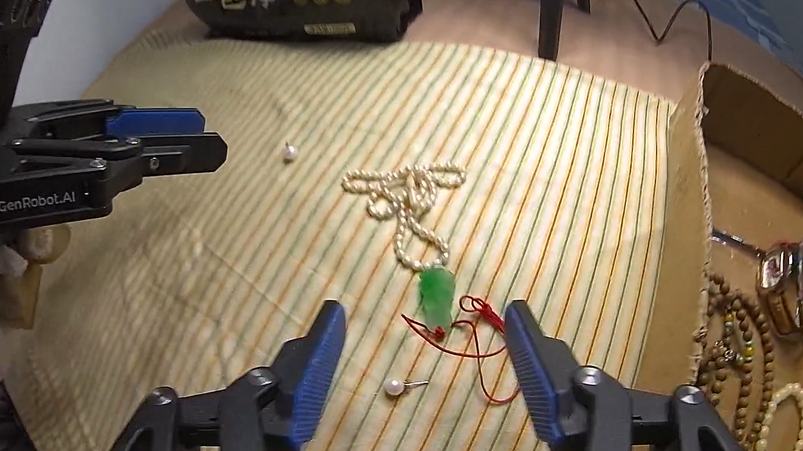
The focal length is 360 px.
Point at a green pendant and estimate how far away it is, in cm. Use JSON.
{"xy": [435, 291], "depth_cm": 16.4}
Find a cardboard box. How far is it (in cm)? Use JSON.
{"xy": [687, 207], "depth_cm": 13.0}
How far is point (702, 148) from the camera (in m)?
0.120
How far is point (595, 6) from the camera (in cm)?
29.7
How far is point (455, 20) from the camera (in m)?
0.280
